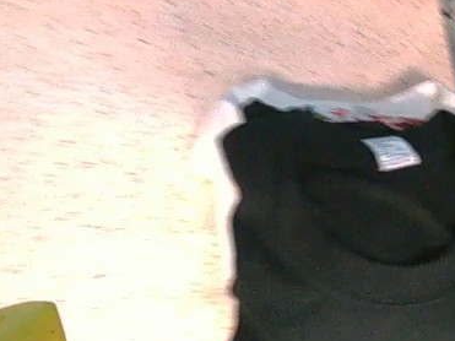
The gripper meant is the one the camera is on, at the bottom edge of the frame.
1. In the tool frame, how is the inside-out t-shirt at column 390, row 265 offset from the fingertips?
0.052 m right / 0.106 m down / 0.144 m forward
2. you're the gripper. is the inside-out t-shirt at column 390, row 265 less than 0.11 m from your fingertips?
No
